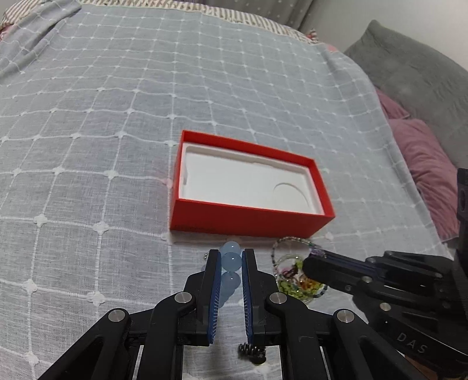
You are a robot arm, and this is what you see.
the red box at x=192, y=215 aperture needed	4 inches
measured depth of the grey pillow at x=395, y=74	34 inches
